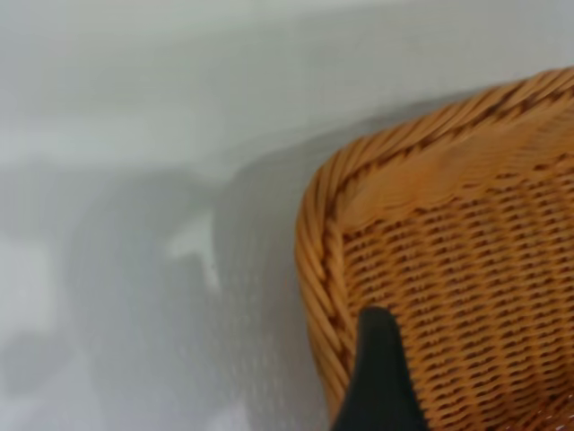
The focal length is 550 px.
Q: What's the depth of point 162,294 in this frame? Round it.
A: Somewhere near 25 cm.
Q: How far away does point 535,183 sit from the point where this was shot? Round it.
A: 30 cm.
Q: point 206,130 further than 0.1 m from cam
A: Yes
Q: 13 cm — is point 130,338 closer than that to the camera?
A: No
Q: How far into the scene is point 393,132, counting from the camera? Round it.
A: Somewhere near 19 cm.
